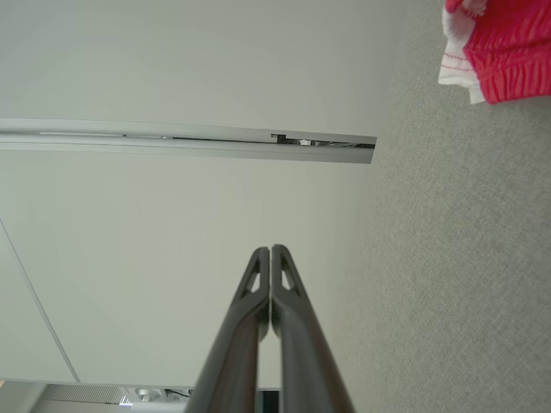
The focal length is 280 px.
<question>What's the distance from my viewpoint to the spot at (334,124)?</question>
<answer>Roughly 624 millimeters.</answer>
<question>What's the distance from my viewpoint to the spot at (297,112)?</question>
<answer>Roughly 607 millimeters.</answer>
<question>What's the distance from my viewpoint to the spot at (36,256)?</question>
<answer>Roughly 764 millimeters.</answer>
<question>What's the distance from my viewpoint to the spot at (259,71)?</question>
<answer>Roughly 564 millimeters.</answer>
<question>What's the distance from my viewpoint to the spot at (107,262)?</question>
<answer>Roughly 773 millimeters.</answer>
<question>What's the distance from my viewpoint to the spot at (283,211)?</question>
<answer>Roughly 712 millimeters.</answer>
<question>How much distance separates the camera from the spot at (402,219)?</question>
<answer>I'd say 283 millimeters.</answer>
